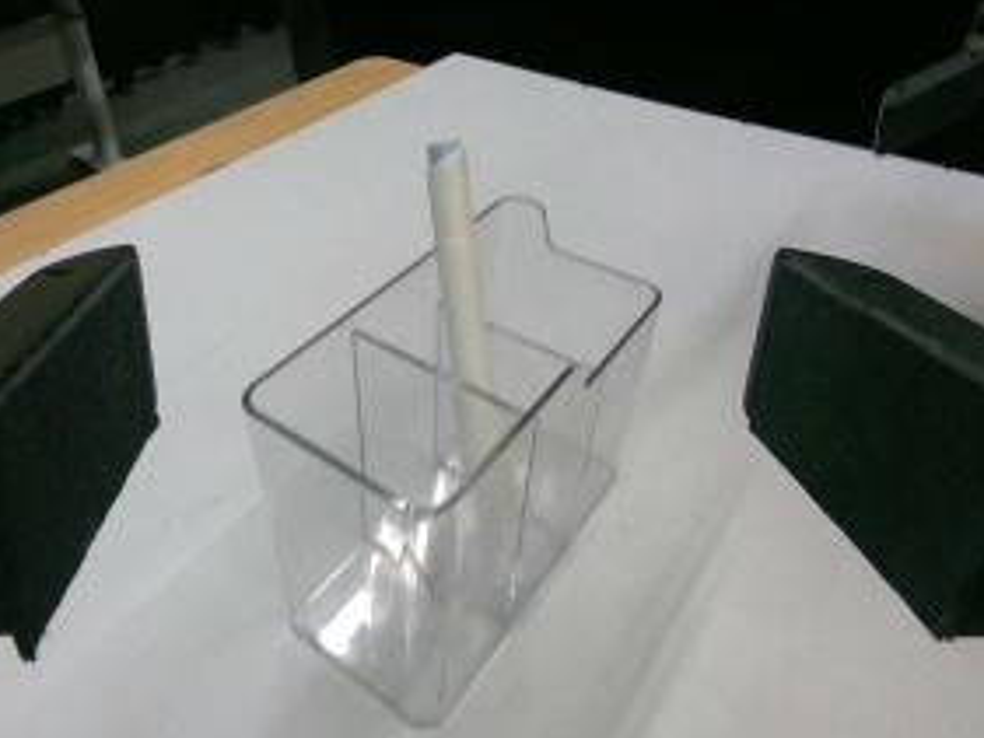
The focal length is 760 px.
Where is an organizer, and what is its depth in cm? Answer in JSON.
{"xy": [425, 533], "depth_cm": 16.4}
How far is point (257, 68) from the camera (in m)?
2.630
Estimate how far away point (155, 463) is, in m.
0.310
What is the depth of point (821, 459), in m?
0.089
